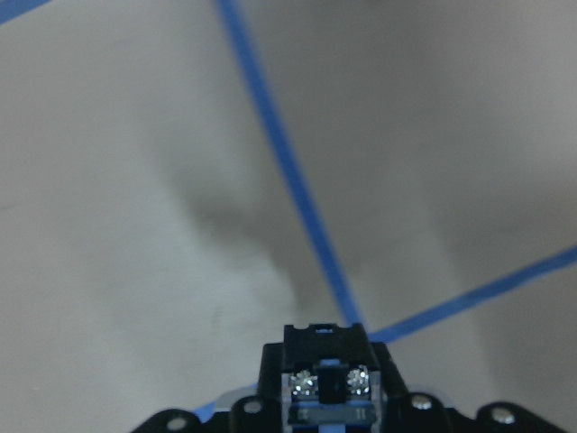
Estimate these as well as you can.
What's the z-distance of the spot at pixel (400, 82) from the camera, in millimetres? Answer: 215 mm
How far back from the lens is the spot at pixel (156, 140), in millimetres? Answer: 214 mm
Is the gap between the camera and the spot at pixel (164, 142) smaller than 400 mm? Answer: Yes
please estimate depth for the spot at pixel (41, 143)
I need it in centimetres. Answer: 21.1 cm
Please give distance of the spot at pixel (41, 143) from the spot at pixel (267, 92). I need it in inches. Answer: 4.6 in
